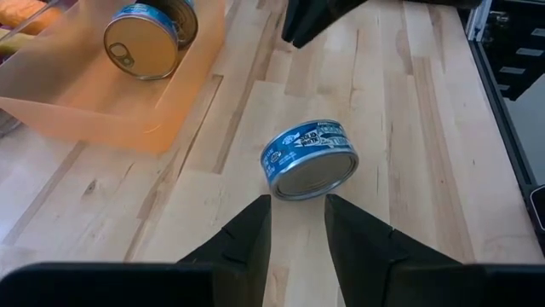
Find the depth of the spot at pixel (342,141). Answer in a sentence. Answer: In this image, the depth of the spot at pixel (342,141) is roughly 22.6 centimeters.
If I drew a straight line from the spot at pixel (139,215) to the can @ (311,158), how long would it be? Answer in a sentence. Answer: The Euclidean distance from the spot at pixel (139,215) to the can @ (311,158) measures 17.8 centimeters.
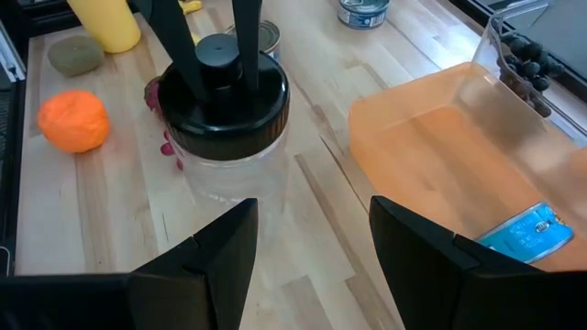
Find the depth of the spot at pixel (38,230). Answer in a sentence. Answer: In this image, the depth of the spot at pixel (38,230) is roughly 32.5 centimeters.
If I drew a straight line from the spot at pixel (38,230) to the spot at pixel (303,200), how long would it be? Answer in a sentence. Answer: The Euclidean distance from the spot at pixel (38,230) to the spot at pixel (303,200) measures 29.4 centimeters.
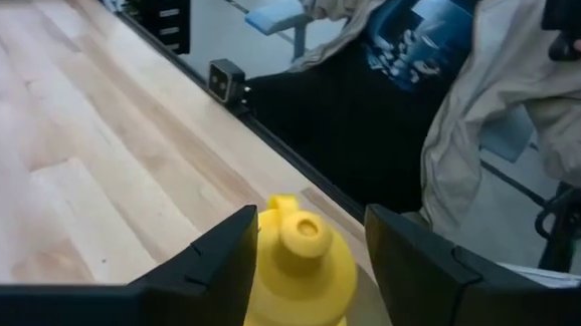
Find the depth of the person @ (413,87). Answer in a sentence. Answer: In this image, the depth of the person @ (413,87) is roughly 73.1 centimeters.
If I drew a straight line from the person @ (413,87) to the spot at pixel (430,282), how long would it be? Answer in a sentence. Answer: The Euclidean distance from the person @ (413,87) to the spot at pixel (430,282) measures 73.1 centimeters.
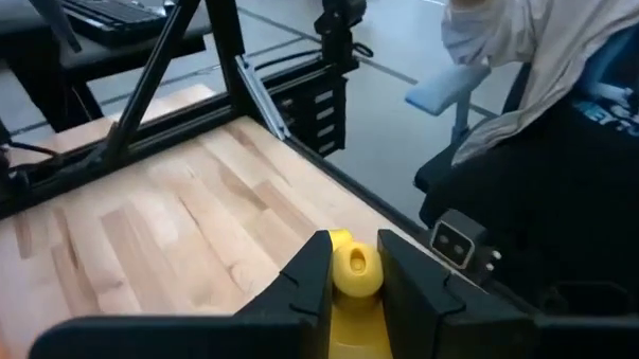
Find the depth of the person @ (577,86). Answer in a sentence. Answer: In this image, the depth of the person @ (577,86) is roughly 64.8 centimeters.
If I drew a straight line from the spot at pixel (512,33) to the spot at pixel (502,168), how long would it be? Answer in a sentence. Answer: The Euclidean distance from the spot at pixel (512,33) to the spot at pixel (502,168) measures 26.7 centimeters.
